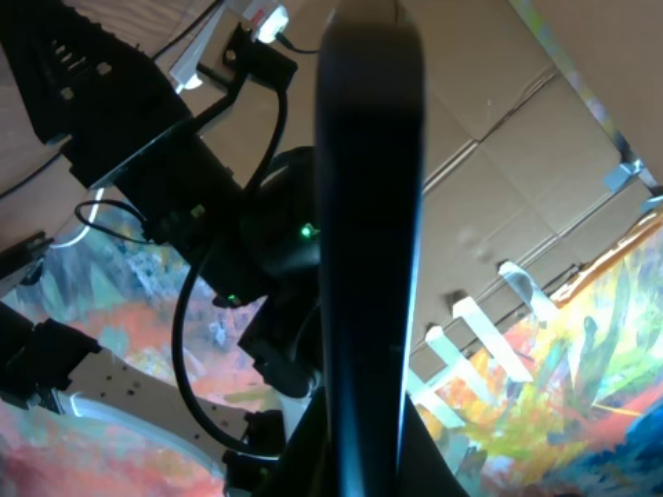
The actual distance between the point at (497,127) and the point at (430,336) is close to 53.9 centimeters.
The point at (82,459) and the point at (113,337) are 47.4 centimeters apart.
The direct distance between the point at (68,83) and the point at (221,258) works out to 11.5 centimeters.
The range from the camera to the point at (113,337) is 119.8 centimeters.
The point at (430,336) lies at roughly 114.5 centimeters from the camera.
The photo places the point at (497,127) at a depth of 93.6 centimeters.
